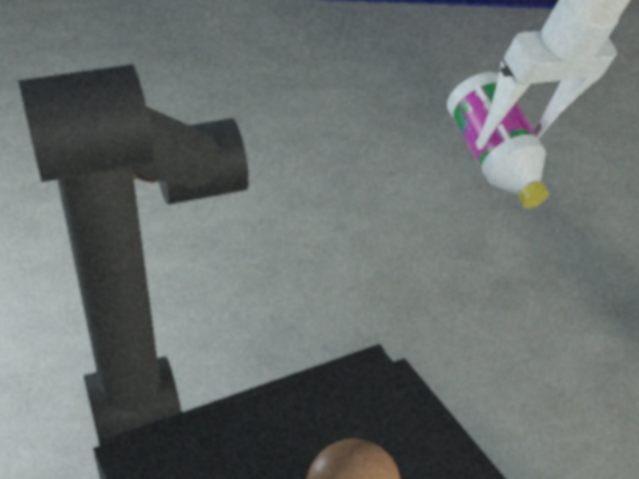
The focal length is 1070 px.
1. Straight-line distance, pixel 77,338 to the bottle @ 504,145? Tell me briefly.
Just about 0.6 meters.
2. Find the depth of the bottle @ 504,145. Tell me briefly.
Approximately 1.1 meters.
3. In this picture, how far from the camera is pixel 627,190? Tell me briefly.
1.6 meters from the camera.
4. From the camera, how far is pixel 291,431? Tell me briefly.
Maybe 0.5 meters.
